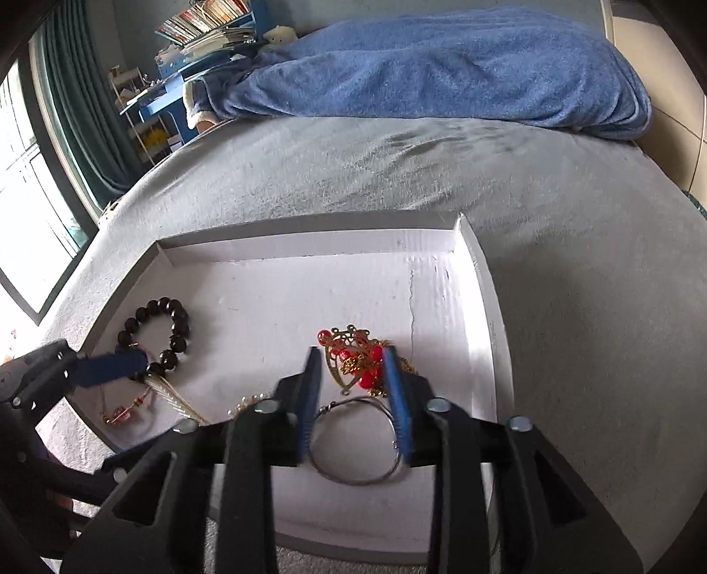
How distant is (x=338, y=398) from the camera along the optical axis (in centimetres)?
13.5

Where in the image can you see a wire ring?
[353, 476]

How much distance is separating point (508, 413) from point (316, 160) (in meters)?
0.374

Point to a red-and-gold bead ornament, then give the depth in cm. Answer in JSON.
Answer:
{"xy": [366, 361], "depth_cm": 12.9}

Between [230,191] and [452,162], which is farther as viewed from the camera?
[230,191]

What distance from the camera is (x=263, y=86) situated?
596 mm

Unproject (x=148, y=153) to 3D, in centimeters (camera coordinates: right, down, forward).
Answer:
(-147.0, -99.4, 139.3)

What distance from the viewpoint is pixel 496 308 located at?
11.5 centimetres

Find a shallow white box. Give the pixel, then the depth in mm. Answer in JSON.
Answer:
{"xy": [481, 282], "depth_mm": 131}

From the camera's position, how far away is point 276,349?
0.532 ft

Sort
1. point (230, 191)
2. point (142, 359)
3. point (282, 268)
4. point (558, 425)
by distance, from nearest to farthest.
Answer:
point (558, 425) < point (142, 359) < point (282, 268) < point (230, 191)

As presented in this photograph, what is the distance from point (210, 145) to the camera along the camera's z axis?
22.03 inches

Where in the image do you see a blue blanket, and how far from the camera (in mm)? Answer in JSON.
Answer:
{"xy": [442, 66], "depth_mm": 452}

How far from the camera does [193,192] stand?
385mm

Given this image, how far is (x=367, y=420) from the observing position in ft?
0.406

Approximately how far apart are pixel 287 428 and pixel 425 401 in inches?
1.69

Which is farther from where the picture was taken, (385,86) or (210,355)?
(385,86)

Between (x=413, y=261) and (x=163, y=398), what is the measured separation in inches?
8.05

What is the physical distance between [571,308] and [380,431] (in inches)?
5.89

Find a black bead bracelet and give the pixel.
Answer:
(176, 326)

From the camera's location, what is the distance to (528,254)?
180mm

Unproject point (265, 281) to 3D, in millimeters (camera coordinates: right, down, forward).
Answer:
(-66, -7, 205)
